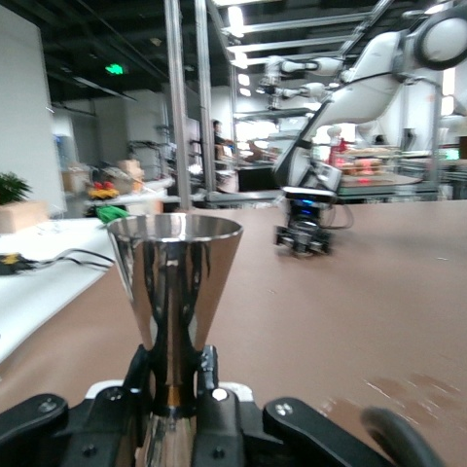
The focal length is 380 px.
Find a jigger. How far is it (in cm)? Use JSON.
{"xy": [173, 257], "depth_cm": 10.9}
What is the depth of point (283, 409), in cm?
10.9
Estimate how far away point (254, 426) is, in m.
0.111
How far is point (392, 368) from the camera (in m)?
0.395
